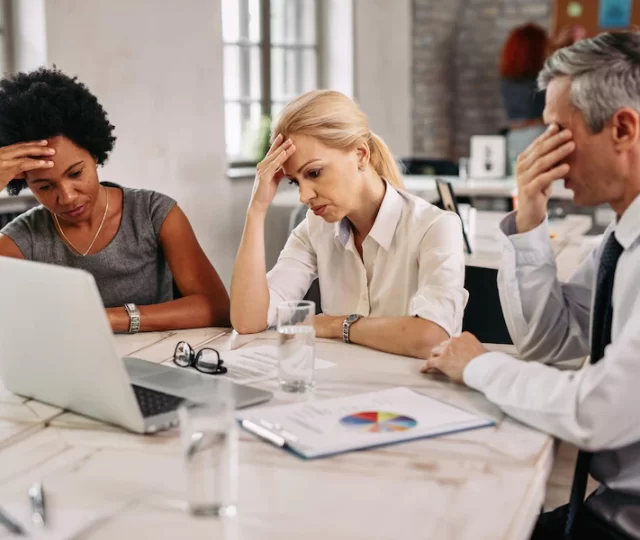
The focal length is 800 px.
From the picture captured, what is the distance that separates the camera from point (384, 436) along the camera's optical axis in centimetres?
111

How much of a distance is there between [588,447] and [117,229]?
1.42m

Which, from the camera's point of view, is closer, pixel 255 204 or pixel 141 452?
pixel 141 452

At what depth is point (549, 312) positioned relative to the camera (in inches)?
60.8

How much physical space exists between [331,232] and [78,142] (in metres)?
0.68

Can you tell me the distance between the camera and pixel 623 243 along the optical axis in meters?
1.28

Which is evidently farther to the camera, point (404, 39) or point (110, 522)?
point (404, 39)

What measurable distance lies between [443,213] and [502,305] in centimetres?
38

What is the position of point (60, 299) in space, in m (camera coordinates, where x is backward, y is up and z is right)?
(-1.10, -0.04, -0.36)

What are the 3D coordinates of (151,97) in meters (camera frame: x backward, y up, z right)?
(-4.02, 0.87, -0.85)

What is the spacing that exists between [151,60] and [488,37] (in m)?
3.92

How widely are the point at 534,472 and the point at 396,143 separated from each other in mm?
5752

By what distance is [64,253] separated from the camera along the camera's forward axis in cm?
208

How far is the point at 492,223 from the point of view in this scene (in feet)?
11.7

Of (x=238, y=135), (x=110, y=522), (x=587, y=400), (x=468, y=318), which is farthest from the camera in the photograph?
(x=238, y=135)

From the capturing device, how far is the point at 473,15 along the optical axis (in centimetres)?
700

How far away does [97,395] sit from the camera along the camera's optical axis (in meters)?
1.16

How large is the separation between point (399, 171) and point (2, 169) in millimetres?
997

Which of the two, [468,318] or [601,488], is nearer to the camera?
[601,488]

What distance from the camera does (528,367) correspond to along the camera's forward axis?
1.21 m

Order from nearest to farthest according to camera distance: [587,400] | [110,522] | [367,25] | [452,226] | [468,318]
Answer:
[110,522]
[587,400]
[452,226]
[468,318]
[367,25]

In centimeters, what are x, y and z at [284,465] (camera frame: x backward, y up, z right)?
(-103, -25, -5)

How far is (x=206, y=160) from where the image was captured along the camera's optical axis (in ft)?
14.6
